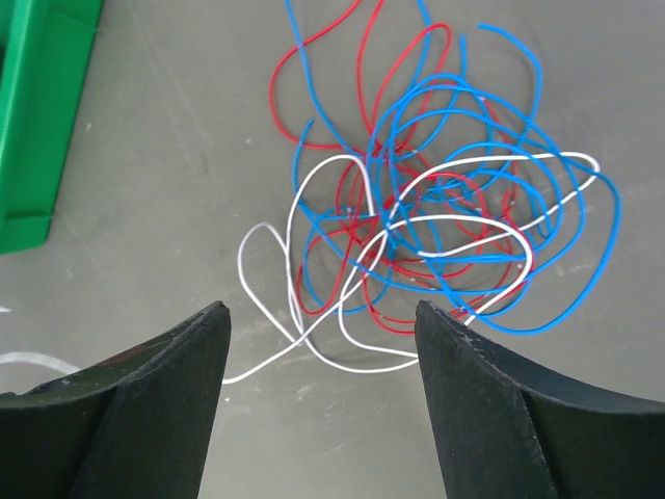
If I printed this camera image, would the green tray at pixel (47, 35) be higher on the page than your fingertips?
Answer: Yes.
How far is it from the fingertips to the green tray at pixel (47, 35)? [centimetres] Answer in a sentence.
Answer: Distance is 26.7 centimetres.
